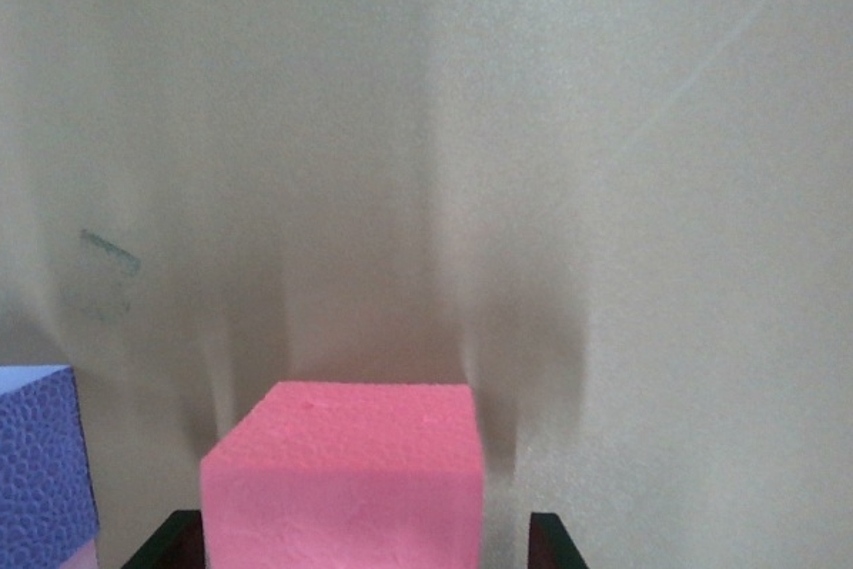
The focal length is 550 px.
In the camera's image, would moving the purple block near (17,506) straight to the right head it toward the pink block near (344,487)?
yes
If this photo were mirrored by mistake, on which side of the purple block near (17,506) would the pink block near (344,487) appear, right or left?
left
